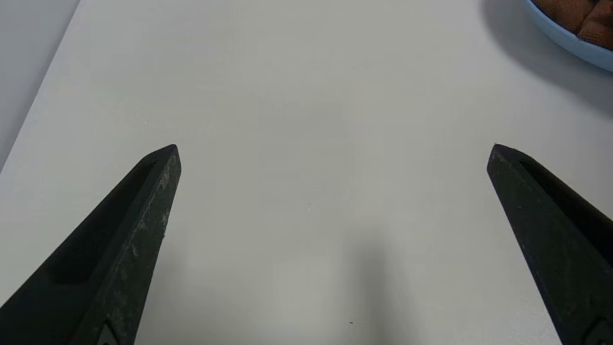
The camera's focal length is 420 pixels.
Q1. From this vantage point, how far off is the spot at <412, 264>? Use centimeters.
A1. 19.9 centimeters.

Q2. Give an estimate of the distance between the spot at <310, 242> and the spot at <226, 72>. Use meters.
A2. 0.162 meters.

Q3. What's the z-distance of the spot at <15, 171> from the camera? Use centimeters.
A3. 30.6 centimeters.

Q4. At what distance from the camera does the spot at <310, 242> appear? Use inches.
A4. 8.6 inches.

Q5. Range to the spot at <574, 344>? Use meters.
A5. 0.087 meters.

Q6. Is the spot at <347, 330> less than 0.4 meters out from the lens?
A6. Yes.

